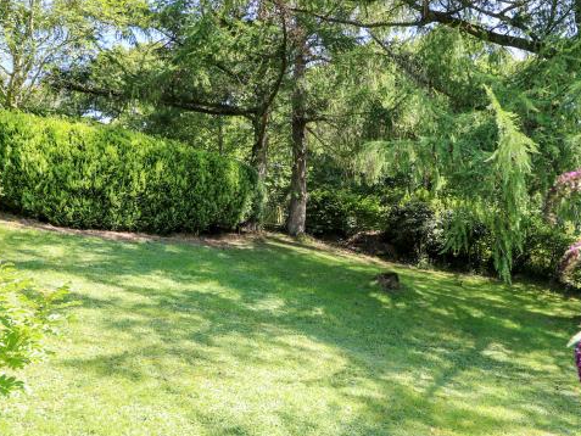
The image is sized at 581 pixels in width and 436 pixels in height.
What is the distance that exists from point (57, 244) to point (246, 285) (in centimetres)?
300

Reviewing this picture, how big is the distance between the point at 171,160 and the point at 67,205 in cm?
217

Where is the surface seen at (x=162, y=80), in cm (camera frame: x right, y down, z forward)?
(-276, -295, 1049)

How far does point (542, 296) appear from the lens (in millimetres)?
9606

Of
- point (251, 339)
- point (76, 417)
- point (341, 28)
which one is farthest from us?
point (341, 28)

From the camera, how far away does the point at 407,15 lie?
368 inches

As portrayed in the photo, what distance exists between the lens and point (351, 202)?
1382cm

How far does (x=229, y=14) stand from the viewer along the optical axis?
1012 cm

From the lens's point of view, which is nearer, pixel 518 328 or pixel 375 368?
pixel 375 368

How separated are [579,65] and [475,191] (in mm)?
2021

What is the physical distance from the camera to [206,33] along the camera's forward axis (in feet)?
31.9

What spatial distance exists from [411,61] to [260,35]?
3882 mm

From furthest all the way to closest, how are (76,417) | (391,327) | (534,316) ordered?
(534,316), (391,327), (76,417)

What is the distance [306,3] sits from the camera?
829 centimetres

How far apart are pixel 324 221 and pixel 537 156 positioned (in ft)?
28.3

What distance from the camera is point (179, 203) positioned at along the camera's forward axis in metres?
9.80

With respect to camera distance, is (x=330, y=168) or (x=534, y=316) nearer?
(x=534, y=316)

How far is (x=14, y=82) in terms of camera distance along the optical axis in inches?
400

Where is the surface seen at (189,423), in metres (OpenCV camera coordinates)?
(-0.70, 1.44, 3.14)

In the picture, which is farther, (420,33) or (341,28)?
(341,28)

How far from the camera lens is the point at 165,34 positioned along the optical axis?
1114cm

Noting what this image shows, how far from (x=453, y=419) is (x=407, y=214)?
8687mm

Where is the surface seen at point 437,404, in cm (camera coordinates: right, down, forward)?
(135, 171, 402)
